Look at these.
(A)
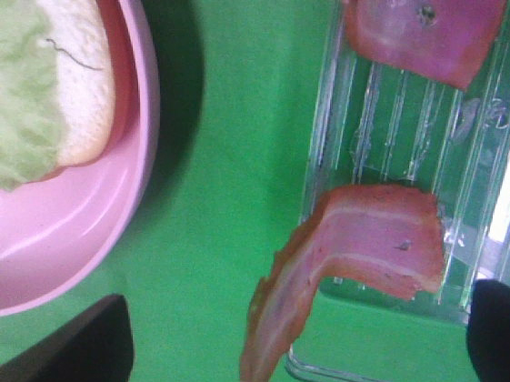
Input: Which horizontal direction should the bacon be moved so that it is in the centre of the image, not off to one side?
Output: Left
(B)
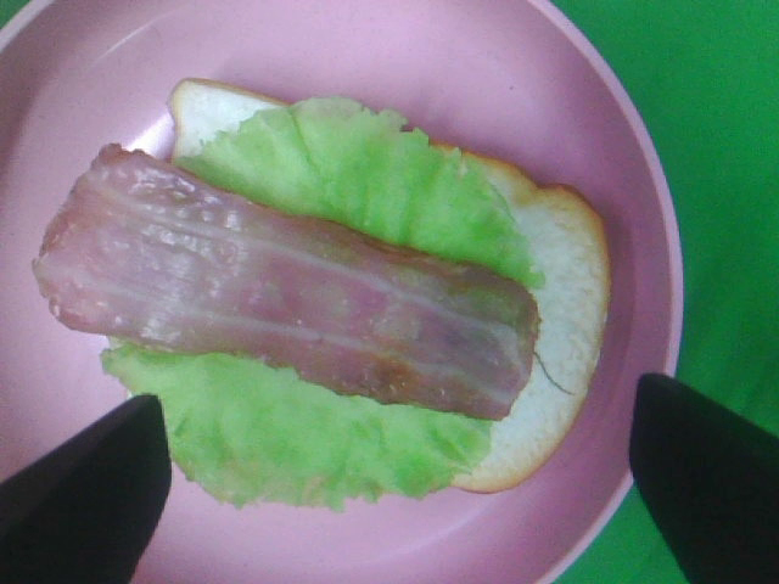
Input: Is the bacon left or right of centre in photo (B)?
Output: Left
